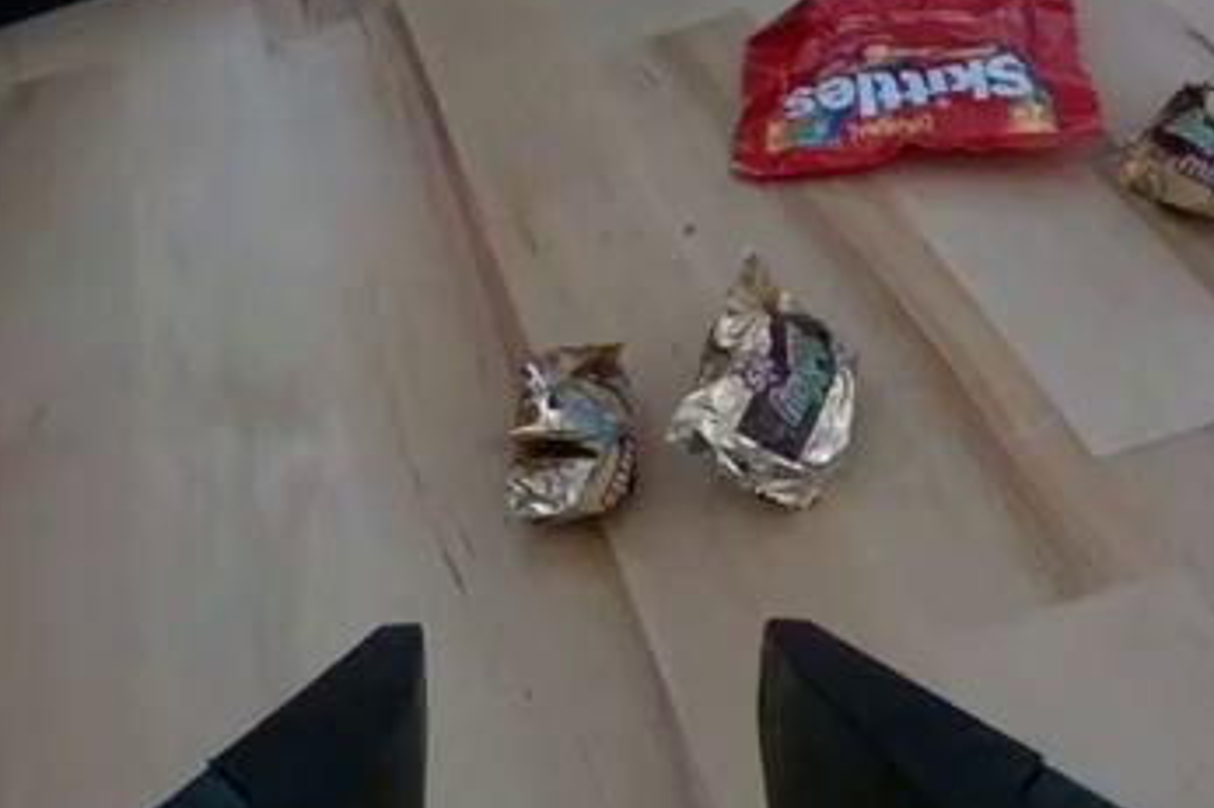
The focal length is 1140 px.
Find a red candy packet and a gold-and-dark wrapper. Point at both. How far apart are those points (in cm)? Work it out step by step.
Red candy packet: pixel (893, 68), depth ≈ 27.9 cm
Gold-and-dark wrapper: pixel (764, 414), depth ≈ 21.6 cm
Offset in the image plane ≈ 10.2 cm
Depth offset = 27.9 - 21.6 = 6.3 cm
Distance = sqrt(offset in the image plane^2 + depth offset^2) = sqrt(10.2^2 + 6.3^2) = 12.0 cm
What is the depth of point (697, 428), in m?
0.22
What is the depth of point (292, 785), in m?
0.07
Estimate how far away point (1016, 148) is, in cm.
26.2
